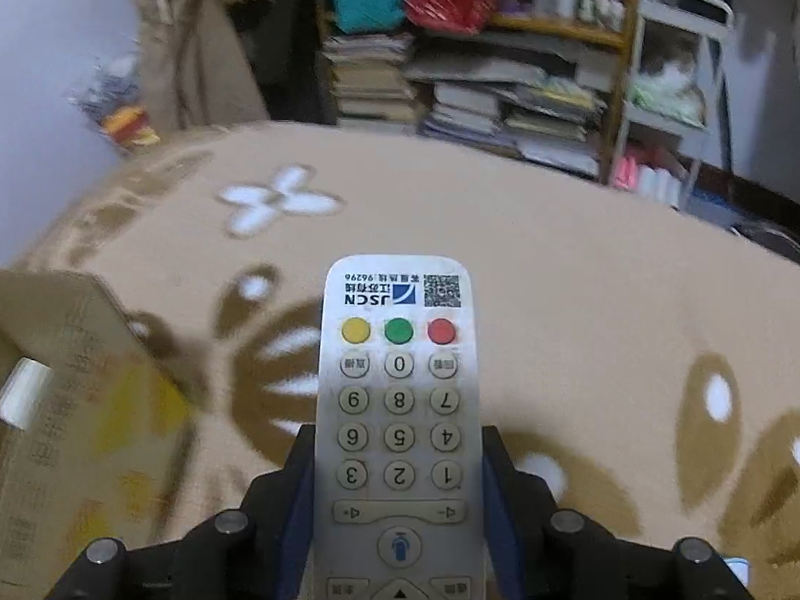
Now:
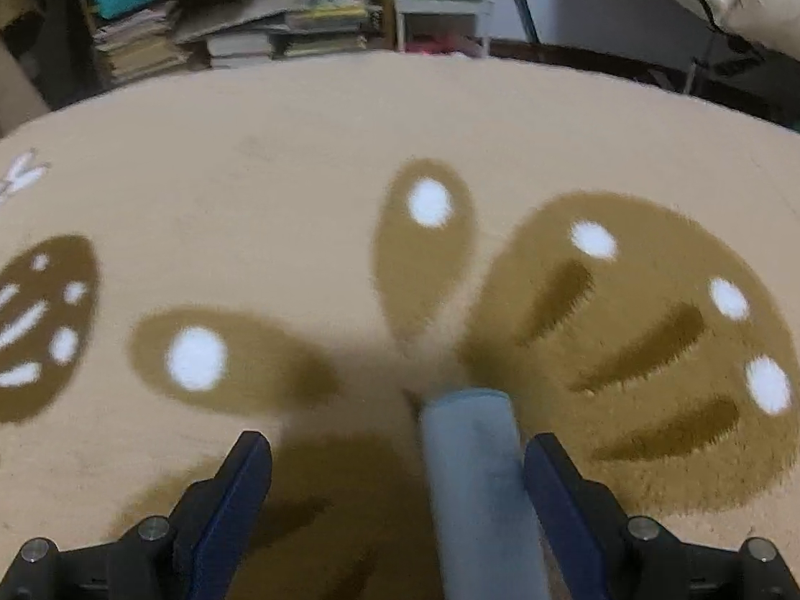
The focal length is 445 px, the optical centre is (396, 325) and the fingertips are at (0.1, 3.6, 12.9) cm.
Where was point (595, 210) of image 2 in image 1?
out of view
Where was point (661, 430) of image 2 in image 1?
out of view
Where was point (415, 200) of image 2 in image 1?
[709, 393]
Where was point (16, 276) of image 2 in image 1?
[316, 319]
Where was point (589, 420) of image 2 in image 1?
[770, 584]
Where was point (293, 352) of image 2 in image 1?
[615, 497]
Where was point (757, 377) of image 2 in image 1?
out of view
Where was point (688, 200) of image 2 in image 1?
out of view
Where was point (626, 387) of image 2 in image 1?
[795, 566]
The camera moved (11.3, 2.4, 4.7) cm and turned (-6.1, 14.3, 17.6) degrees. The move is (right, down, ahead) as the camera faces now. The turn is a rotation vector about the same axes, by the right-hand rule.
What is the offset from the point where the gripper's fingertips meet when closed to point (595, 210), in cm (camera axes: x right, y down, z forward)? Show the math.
In image 1: out of view, so can't triangulate
Depth ≈ 19.3 cm
Right of the camera ≈ 9.6 cm
Down from the camera ≈ -5.5 cm
From the fingertips = (right, down, depth) - fingertips = (9.6, -5.5, 19.3) - (0.1, 3.6, 12.9) = (9.5, -9.1, 6.4) cm
Between the fingers? no
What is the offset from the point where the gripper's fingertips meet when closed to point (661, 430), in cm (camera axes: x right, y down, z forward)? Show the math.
In image 1: out of view, so can't triangulate
Depth ≈ 13.8 cm
Right of the camera ≈ 9.7 cm
Down from the camera ≈ 3.8 cm
From the fingertips = (right, down, depth) - fingertips = (9.7, 3.8, 13.8) - (0.1, 3.6, 12.9) = (9.6, 0.2, 0.9) cm
Between the fingers? no
